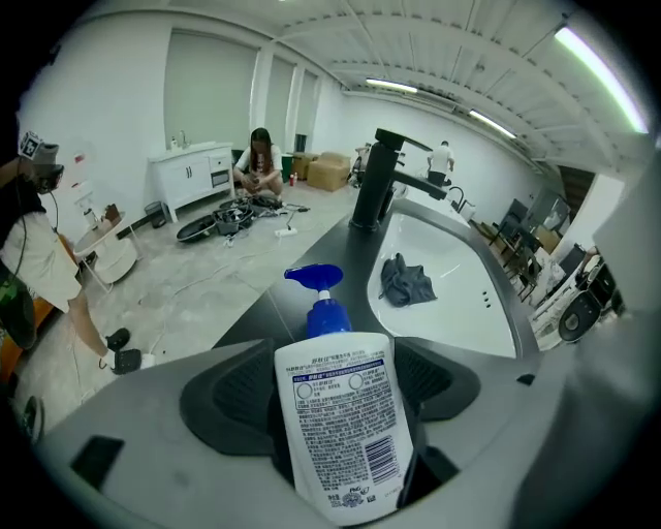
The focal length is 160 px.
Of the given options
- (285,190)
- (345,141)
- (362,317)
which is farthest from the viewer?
(345,141)

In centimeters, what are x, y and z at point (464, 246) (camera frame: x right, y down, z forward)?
(41.6, -5.4, 41.4)

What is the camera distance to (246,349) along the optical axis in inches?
2.40

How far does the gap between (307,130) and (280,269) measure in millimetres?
3986

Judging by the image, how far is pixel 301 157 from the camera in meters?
2.767

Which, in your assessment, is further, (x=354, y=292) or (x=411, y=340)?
(x=354, y=292)

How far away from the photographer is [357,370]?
0.219 feet

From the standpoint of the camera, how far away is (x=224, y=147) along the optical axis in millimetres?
1539

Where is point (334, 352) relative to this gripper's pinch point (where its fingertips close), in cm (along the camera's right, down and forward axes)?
(-0.8, -1.0, -4.1)

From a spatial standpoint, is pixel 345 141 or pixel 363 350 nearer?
pixel 363 350

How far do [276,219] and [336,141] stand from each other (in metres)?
3.604

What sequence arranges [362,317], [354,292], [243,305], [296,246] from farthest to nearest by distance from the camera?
[296,246]
[243,305]
[354,292]
[362,317]

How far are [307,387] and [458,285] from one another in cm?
46.0

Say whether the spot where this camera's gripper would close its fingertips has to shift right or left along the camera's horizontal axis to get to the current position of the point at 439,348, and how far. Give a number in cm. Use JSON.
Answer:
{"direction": "right", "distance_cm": 3.9}

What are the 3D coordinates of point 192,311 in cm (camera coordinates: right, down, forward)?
(-91.3, 31.4, 78.2)

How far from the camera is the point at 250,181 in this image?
5.199 ft

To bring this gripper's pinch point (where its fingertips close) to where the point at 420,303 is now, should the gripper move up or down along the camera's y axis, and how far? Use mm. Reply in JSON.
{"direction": "down", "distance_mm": 53}

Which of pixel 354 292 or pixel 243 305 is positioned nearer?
pixel 354 292

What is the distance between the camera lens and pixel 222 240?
4.306 ft

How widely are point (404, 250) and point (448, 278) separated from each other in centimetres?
16.0

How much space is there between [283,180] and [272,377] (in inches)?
128.60

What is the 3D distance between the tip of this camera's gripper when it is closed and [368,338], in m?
0.039

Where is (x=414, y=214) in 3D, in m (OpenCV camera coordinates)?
(0.275, -0.167, 0.486)

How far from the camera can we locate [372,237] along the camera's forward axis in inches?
11.53

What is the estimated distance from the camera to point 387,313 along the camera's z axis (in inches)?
13.41

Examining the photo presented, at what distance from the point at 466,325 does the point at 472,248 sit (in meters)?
0.261

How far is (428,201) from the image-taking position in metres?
1.600
